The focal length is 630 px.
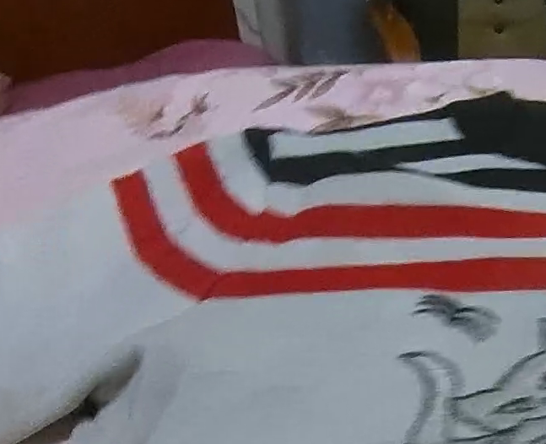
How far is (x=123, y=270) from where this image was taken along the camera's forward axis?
0.952 feet

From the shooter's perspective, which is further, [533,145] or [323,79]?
[323,79]

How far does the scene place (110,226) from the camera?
326 mm

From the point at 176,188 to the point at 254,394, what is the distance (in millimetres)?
153

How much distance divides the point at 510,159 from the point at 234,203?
0.464ft

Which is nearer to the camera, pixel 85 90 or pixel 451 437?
pixel 451 437

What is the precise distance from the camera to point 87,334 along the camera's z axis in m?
0.257

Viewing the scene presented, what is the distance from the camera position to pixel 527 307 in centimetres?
22.3

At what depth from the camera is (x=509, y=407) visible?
0.185m

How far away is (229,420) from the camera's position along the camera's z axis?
0.670 ft

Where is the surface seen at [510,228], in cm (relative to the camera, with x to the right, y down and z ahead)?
(10.3, 0.0, 26.5)

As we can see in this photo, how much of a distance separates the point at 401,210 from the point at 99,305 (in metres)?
0.141

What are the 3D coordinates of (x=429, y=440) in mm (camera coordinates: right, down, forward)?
(48, 66, 181)

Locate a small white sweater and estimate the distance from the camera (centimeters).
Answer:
(493,396), 19.0 centimeters

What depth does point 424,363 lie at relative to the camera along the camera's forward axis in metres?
0.209

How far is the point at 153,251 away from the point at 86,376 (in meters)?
0.080

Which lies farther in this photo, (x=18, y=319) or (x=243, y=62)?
(x=243, y=62)

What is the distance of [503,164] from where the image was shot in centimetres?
31.1
